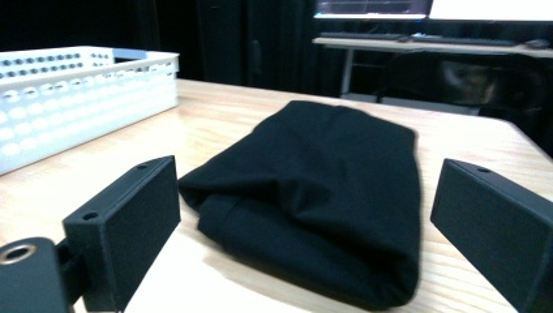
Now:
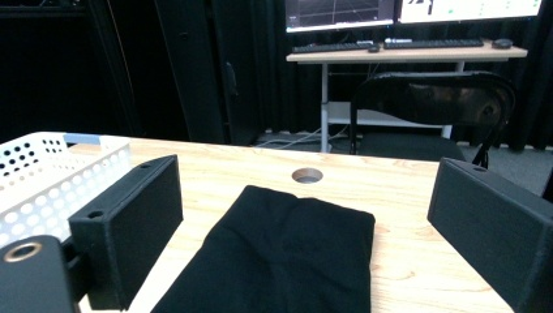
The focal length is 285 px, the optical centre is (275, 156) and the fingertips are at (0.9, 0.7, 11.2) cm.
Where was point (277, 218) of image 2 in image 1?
[324, 118]
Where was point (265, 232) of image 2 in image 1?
[313, 127]
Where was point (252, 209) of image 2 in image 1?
[299, 111]
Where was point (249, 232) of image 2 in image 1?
[298, 126]
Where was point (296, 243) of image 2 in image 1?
[344, 137]
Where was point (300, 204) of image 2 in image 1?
[346, 111]
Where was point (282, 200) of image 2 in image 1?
[328, 108]
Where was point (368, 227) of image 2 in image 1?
[411, 139]
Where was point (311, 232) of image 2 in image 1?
[358, 130]
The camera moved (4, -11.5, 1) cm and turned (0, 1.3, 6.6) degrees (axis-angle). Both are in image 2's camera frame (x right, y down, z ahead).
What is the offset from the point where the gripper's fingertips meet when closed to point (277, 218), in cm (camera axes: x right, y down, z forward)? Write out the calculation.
In image 1: (324, 118)
Lens distortion: small
With the camera's turn undone = (324, 118) rotated by (0, -1.3, -6.6) degrees = (313, 113)
Parallax in y = 113 - 218 = -105 px
Pixels from centre = 113 - 156 = -43 px
Depth = (focal length · move down - pixels from centre · move ahead) / parallax = (285 · (-11.5) - (-43) · 1) / (-105) = (-3277.5 - (-43)) / (-105) = -3234.5 / (-105) = 30.8 cm
Right of the camera = (x - centre x) · depth / focal length = (277 - 275) · 30.8 / 285 = 0.2 cm
Down from the camera = (y - centre y) · depth / focal length = (218 - 156) · 30.8 / 285 = 6.7 cm
From the fingertips = (right, down, depth) - fingertips = (0.2, 6.7, 30.8) - (0.9, 0.7, 11.2) = (-0.7, 6.0, 19.6) cm
Between the fingers? no
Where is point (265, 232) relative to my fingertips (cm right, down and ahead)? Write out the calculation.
In image 1: (313, 127)
Lens distortion: small
With the camera's turn undone = (313, 127) rotated by (0, -1.3, -6.6) degrees = (303, 123)
Parallax in y = 123 - 232 = -109 px
Pixels from centre = 123 - 156 = -33 px
Depth = (focal length · move down - pixels from centre · move ahead) / parallax = (285 · (-11.5) - (-33) · 1) / (-109) = (-3277.5 - (-33)) / (-109) = -3244.5 / (-109) = 29.8 cm
Right of the camera ≈ -1.1 cm
Down from the camera ≈ 8.1 cm
From the fingertips = (right, down, depth) - fingertips = (-1.1, 8.1, 29.8) - (0.9, 0.7, 11.2) = (-2.0, 7.4, 18.6) cm
Between the fingers? no
